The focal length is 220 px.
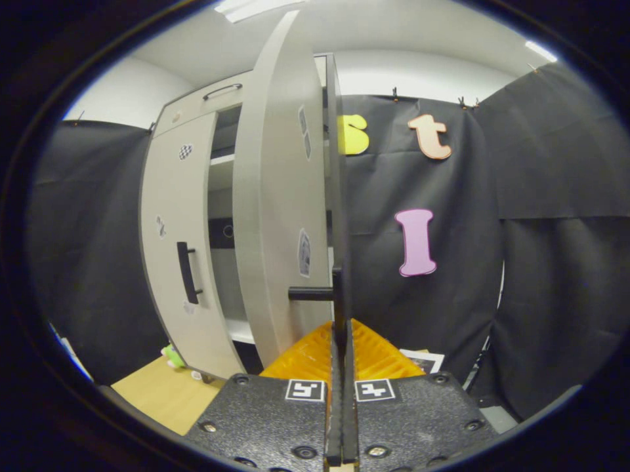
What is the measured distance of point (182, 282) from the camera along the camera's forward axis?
16.30 inches

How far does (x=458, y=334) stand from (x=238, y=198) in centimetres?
119.0

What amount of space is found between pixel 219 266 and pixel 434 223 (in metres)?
0.89

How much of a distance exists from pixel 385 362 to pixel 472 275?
3.214 ft

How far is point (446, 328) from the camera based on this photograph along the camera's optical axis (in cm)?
80.1

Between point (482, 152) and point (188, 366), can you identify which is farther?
point (482, 152)

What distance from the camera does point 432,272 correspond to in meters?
0.80

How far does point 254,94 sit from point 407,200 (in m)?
0.84

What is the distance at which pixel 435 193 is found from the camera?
2.577ft

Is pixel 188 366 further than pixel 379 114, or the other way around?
pixel 379 114

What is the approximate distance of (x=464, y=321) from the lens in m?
0.78

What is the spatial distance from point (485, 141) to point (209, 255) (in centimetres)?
126.8

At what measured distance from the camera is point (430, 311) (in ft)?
2.67

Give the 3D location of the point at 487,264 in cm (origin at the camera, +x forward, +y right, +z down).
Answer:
(73.6, 80.4, 15.0)

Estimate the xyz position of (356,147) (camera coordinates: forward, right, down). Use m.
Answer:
(0.844, 0.175, -0.445)

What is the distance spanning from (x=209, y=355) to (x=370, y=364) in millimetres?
563

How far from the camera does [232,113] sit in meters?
0.41

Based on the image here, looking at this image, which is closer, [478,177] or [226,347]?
[226,347]

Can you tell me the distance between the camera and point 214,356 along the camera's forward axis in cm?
43.2

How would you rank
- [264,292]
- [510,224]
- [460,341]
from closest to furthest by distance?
[264,292] → [510,224] → [460,341]

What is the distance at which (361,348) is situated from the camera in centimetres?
10.3

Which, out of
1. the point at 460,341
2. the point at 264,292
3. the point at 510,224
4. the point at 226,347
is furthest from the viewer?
the point at 460,341

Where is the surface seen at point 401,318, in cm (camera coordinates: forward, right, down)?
(83.8, 38.9, 43.1)
